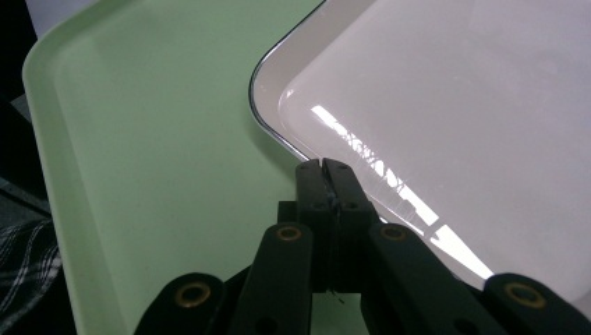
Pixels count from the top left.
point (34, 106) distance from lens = 17.2 cm
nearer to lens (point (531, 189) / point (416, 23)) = point (531, 189)
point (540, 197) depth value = 10.9 cm
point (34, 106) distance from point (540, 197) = 25.0 cm
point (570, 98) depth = 12.0 cm
